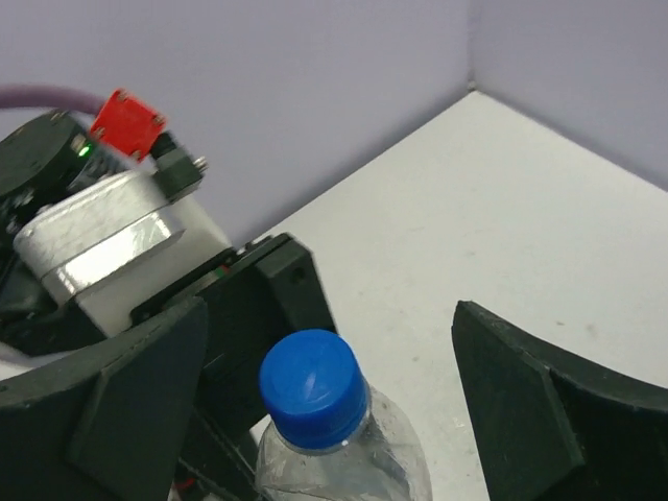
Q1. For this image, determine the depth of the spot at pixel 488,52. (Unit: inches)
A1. 32.7

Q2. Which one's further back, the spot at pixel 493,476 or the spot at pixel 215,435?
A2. spot at pixel 215,435

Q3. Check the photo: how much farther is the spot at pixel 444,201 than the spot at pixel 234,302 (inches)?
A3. 22.9

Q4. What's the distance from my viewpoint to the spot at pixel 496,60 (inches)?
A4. 32.6

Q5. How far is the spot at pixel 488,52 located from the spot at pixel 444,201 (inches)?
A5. 12.0

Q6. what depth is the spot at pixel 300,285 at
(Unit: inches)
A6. 7.5

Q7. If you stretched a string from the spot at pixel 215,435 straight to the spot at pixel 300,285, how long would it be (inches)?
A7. 2.7

